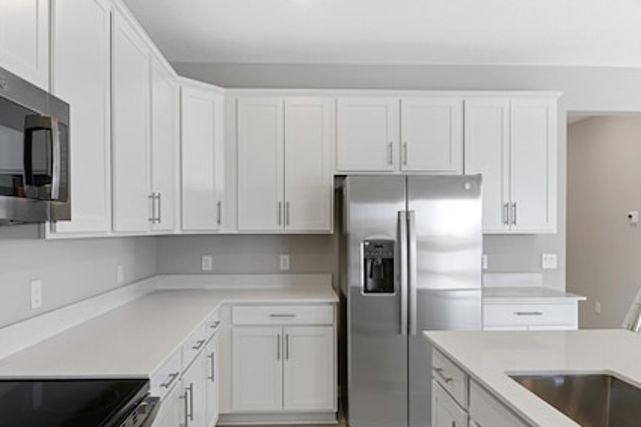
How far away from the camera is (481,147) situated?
3776mm

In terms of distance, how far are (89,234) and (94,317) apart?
845 mm

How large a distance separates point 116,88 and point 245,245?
1.96 metres

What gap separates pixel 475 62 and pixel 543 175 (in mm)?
1057

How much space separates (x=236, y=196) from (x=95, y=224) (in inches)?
66.9

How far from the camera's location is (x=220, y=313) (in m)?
3.35

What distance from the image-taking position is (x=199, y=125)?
349cm

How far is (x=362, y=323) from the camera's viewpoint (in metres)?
3.26

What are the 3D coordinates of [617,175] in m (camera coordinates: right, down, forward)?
(3.17, -0.40, 5.41)

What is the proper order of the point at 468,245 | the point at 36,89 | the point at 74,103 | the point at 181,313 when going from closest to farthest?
the point at 36,89
the point at 74,103
the point at 181,313
the point at 468,245

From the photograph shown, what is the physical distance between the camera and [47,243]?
7.33 ft

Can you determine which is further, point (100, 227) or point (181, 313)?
point (181, 313)

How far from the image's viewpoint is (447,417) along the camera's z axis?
199cm

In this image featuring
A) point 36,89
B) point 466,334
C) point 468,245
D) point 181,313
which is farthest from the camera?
point 468,245

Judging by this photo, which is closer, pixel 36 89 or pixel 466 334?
pixel 36 89

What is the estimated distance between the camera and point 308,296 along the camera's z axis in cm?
353

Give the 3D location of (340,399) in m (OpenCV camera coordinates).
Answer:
(0.14, 1.39, 3.68)

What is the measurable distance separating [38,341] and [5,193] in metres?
1.06

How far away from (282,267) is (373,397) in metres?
1.27

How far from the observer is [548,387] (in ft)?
5.37

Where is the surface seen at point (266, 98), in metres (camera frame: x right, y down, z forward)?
(-0.40, -0.84, 3.71)

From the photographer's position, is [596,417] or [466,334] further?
[466,334]

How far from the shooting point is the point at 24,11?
1478mm
